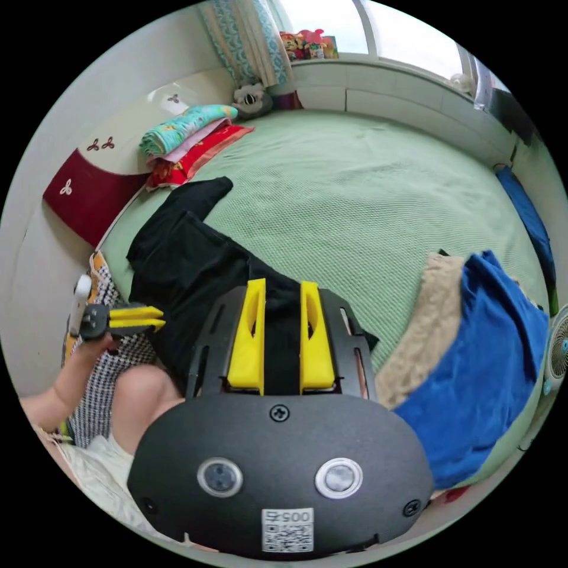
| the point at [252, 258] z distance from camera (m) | 0.35 |
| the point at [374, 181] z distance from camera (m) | 0.38 |
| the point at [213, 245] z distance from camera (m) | 0.38 |
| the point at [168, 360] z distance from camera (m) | 0.31 |
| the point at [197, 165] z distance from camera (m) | 0.67 |
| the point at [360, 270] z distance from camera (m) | 0.29 |
